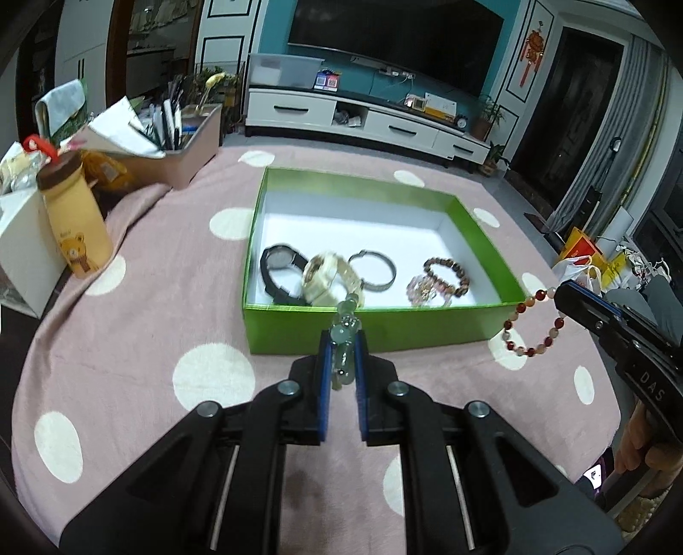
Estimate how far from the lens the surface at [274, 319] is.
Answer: It's about 169 mm away.
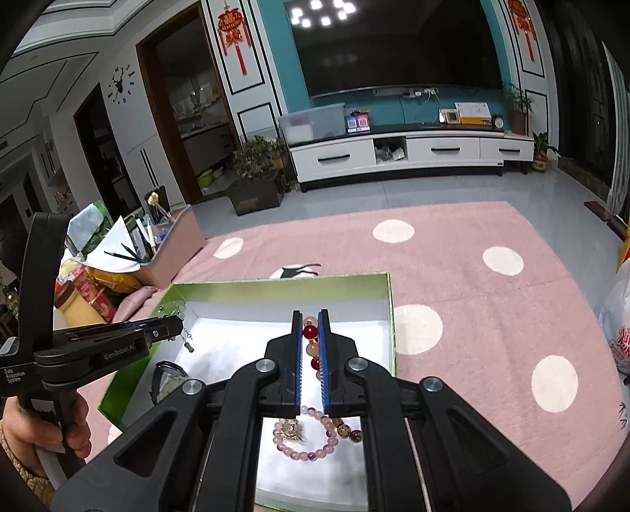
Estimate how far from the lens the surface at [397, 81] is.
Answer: It's about 1397 mm away.
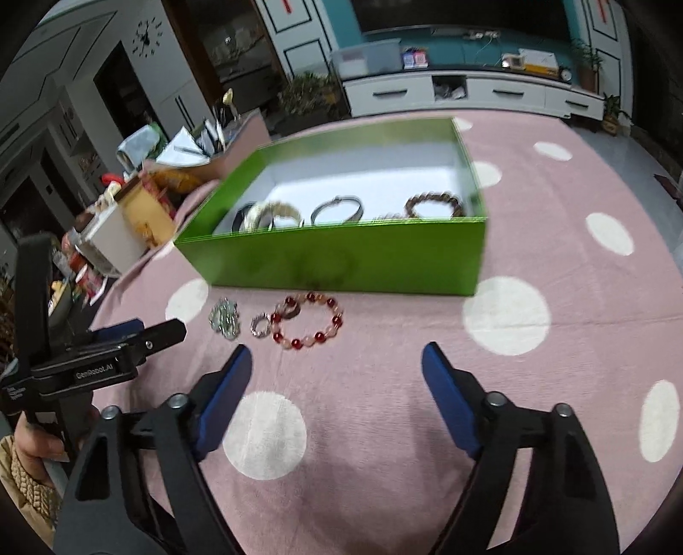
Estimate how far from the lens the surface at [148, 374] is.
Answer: It's about 219 mm away.
